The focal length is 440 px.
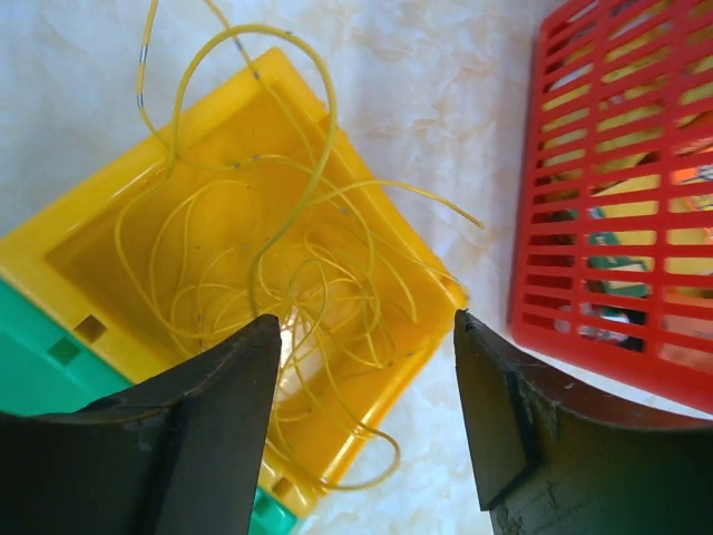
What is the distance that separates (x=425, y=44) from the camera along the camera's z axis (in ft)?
0.97

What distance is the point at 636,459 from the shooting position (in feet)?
0.16

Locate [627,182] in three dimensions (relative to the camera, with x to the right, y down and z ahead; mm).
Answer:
(156, -51, 254)

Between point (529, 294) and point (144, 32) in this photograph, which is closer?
point (144, 32)

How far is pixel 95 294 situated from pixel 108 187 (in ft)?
0.12

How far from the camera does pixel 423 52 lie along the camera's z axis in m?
0.29

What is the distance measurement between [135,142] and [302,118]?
0.313 feet

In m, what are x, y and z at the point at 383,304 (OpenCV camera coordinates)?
(0.013, 0.022, 0.259)

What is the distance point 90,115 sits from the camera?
20.1 centimetres

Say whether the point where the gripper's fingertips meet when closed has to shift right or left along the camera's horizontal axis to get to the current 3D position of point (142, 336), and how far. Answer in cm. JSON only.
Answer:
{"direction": "left", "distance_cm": 7.8}

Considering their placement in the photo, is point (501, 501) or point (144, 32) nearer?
point (501, 501)

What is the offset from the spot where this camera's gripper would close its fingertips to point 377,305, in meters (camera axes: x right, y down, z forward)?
(0.008, 0.003, 0.111)

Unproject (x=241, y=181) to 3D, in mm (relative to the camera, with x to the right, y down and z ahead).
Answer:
(-64, -46, 230)

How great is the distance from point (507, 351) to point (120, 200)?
12.6 centimetres

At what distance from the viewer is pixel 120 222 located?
0.468ft

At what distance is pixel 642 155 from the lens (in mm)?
248

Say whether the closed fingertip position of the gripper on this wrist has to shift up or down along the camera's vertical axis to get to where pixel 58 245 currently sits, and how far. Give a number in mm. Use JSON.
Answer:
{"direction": "up", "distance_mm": 26}

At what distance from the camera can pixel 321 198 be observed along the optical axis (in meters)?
0.19

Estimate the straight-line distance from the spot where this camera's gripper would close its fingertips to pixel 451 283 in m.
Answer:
0.07

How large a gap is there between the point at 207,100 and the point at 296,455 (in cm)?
17.1

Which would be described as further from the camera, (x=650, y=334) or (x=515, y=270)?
(x=515, y=270)

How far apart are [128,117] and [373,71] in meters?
0.15

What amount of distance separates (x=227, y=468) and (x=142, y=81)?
0.19 m

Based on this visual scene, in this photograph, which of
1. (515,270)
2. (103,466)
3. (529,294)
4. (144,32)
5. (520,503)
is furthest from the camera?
(515,270)

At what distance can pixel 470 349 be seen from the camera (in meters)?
0.12

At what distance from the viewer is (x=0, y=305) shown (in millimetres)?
124

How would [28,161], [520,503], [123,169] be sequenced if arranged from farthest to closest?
[28,161]
[123,169]
[520,503]
